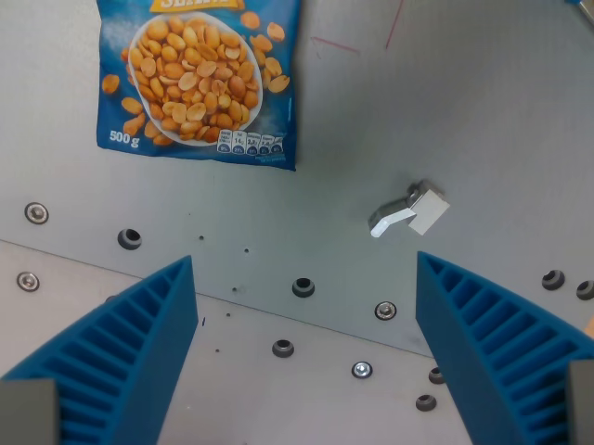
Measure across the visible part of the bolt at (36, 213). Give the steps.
Physical size ≈ 1.8 cm
Edges: (24, 213), (48, 213)
Size in the image = 48 - 24 = 24 px
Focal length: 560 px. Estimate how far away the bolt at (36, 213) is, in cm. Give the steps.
Distance = focal length * physical size / size in the image = 560 * 1.8 / 24 = 42.0 cm
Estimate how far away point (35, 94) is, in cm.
38.7
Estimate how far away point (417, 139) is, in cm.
39.8
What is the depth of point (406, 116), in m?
0.39
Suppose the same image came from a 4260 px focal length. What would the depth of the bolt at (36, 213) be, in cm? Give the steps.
Distance = focal length * physical size / size in the image = 4260 * 1.8 / 24 = 319.5 cm
